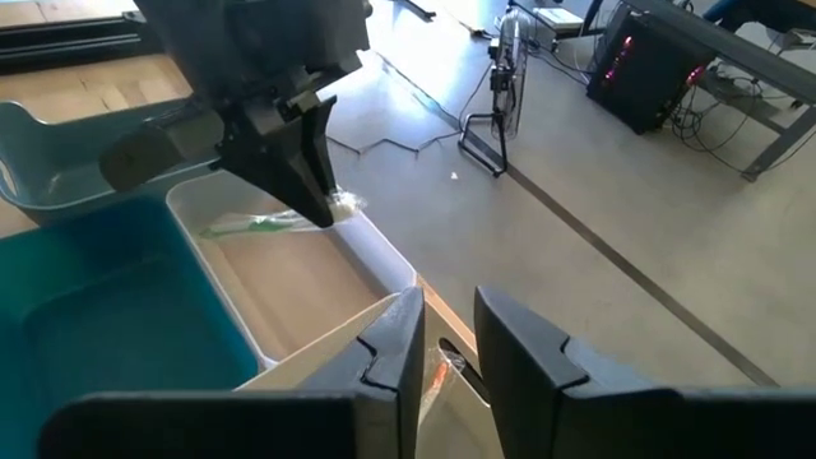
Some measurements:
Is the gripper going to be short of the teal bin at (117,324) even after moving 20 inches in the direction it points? no
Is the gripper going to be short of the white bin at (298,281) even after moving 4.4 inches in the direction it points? yes
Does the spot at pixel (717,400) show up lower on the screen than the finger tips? yes
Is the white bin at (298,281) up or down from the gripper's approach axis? down
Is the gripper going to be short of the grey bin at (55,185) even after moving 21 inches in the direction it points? no
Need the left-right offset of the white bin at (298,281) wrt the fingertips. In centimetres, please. 11.5 centimetres left
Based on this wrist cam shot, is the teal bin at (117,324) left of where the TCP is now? yes
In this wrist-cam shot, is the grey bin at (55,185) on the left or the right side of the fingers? left
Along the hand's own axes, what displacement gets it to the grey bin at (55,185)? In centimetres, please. 34.4 centimetres left; 4.0 centimetres down; 27.1 centimetres forward
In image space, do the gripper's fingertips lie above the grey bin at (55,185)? no
